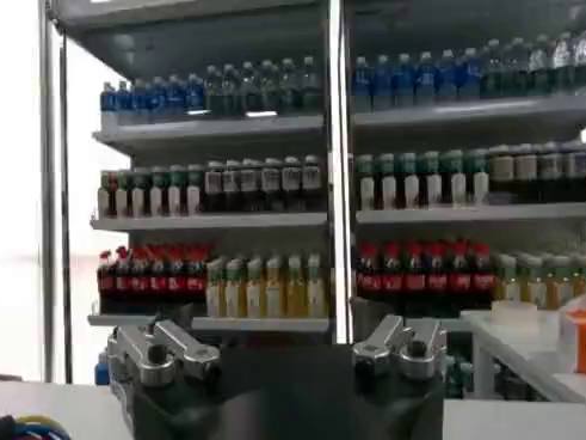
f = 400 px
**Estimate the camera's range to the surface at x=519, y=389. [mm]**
Approx. 1276mm.

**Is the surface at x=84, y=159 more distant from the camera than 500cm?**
No.

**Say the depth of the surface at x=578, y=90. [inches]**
Approx. 54.4in.

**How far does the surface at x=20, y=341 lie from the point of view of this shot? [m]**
Approx. 2.167m.

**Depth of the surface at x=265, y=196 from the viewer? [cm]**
Approx. 144.8cm.

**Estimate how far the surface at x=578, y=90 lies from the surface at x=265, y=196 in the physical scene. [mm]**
Approx. 1105mm.

